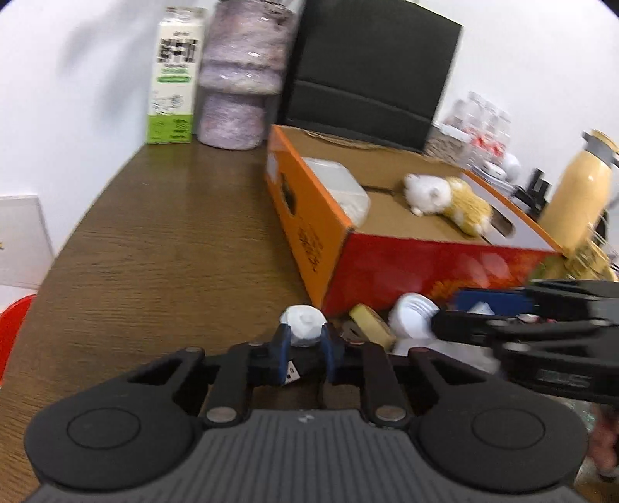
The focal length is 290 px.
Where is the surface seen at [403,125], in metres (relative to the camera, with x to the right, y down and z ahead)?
(0.165, -0.227, 0.438)

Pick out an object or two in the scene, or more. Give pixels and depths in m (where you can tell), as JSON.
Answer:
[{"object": "orange-red cardboard box", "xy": [310, 228], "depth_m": 0.197}, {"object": "milk carton", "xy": [174, 77], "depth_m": 0.335}, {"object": "yellow thermos", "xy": [577, 197]}, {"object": "black paper bag", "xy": [371, 74], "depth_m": 0.377}, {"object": "small white charger plug", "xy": [304, 327], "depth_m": 0.150}, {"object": "purple vase", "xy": [240, 74], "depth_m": 0.334}]

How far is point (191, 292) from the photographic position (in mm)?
186

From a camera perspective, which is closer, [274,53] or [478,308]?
[478,308]

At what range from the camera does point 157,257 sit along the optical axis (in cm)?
20.2

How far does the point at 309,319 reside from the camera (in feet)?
0.507

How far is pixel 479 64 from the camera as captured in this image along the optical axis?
0.458m

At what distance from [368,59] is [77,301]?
1.541ft

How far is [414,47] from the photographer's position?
13.74 inches

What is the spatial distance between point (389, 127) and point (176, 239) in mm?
387

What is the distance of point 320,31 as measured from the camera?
1.065 ft

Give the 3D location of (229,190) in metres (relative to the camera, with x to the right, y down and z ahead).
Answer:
(-0.087, -0.077, 0.311)

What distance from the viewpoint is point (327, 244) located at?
171mm

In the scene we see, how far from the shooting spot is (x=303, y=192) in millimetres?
208

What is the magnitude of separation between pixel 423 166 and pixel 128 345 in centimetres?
42.1

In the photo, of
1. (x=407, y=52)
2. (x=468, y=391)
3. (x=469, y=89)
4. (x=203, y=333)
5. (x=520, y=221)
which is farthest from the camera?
(x=469, y=89)

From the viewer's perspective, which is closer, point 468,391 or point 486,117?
point 468,391

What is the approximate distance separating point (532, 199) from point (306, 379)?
92.1cm
